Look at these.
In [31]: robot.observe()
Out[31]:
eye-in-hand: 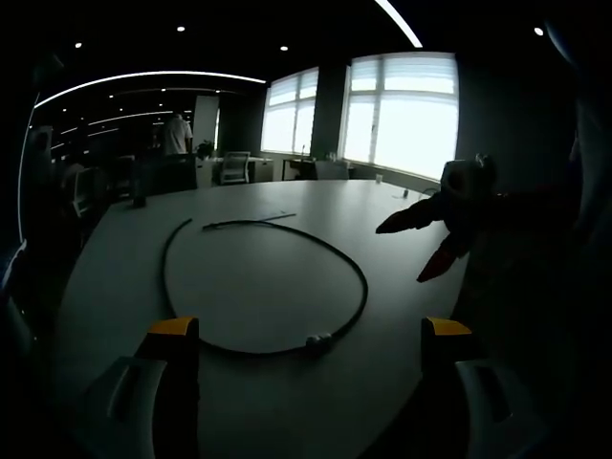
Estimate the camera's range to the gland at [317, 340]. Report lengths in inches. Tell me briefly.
8.8 inches, roughly.

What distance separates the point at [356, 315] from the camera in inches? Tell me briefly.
Approximately 11.4 inches.

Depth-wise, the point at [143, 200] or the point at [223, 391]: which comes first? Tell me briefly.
The closer one is the point at [223, 391].

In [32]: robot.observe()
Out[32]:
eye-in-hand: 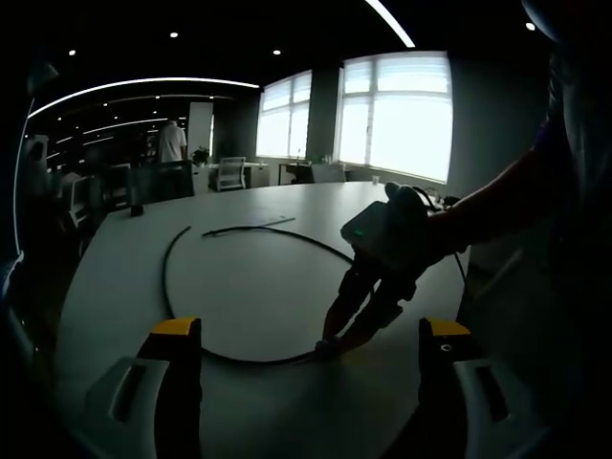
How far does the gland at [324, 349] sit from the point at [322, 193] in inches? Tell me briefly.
It comes to 42.4 inches.

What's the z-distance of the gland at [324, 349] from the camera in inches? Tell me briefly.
Around 8.5 inches.

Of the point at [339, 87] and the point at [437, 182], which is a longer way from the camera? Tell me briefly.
The point at [339, 87] is farther.

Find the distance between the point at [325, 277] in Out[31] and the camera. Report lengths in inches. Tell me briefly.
About 15.3 inches.

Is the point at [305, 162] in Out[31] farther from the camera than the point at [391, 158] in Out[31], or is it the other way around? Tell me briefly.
The point at [305, 162] in Out[31] is the farther one.

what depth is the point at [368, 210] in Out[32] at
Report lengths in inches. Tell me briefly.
Looks like 7.1 inches.

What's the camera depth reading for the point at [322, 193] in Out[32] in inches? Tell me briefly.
Its depth is about 48.2 inches.

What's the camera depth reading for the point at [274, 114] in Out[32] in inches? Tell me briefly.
171.2 inches from the camera.

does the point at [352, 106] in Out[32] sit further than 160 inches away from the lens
Nope

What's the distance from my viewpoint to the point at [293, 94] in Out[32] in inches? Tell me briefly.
Maybe 148.5 inches.

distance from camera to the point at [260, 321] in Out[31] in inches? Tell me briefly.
That's 10.5 inches.

